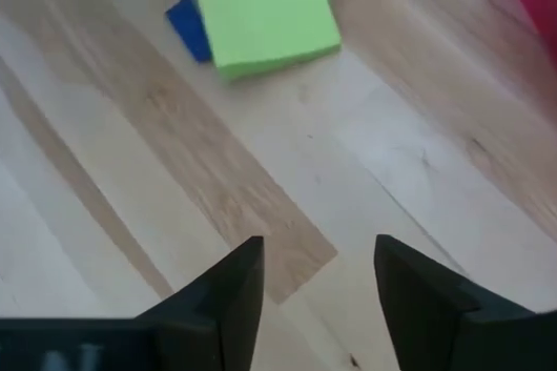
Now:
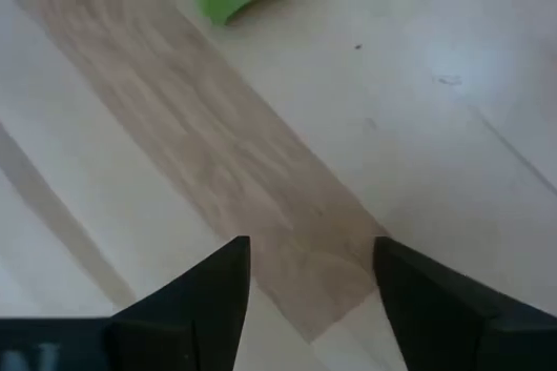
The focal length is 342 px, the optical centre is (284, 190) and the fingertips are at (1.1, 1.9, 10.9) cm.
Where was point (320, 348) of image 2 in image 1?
[285, 310]
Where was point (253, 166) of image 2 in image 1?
[250, 199]
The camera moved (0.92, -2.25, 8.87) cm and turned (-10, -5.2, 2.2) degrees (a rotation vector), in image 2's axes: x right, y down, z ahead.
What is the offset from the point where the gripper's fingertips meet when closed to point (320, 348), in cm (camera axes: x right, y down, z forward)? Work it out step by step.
Same point in image 1: (285, 310)
Lens distortion: small
Corrected for the turn = (285, 310) rotated by (10, 5.2, -2.2) degrees = (319, 246)
Parallax in y = 246 - 348 = -102 px
Pixels from centre = 246 - 190 = 56 px
Depth = (focal length * move down - pixels from centre * move ahead) / parallax = (342 * (-2.25) - 56 * 8.87) / (-102) = (-769.5 - 496.72) / (-102) = -1266.22 / (-102) = 12.4 cm
Right of the camera = (x - centre x) * depth / focal length = (320 - 284) * 12.4 / 342 = 1.3 cm
Down from the camera = (y - centre y) * depth / focal length = (348 - 190) * 12.4 / 342 = 5.7 cm
Offset = (right, down, depth) - fingertips = (1.3, 5.7, 12.4) - (1.1, 1.9, 10.9) = (0.2, 3.8, 1.5) cm
Between the fingers? no
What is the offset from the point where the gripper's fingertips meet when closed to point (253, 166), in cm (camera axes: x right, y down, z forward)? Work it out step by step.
Same point in image 1: (250, 199)
Lens distortion: small
Corrected for the turn = (250, 199) rotated by (10, 5.2, -2.2) degrees = (280, 140)
Parallax in x = 280 - 253 = 27 px
Pixels from centre = 280 - 284 = -4 px
Depth = (focal length * move right - pixels from centre * move ahead) / parallax = (342 * 0.92 - (-4) * 8.87) / 27 = (314.64 - (-35.48)) / 27 = 350.12 / 27 = 13.0 cm
Right of the camera = (x - centre x) * depth / focal length = (253 - 284) * 13.0 / 342 = -1.2 cm
Down from the camera = (y - centre y) * depth / focal length = (166 - 190) * 13.0 / 342 = -0.9 cm
Offset = (right, down, depth) - fingertips = (-1.2, -0.9, 13.0) - (1.1, 1.9, 10.9) = (-2.3, -2.8, 2.1) cm
Between the fingers? no
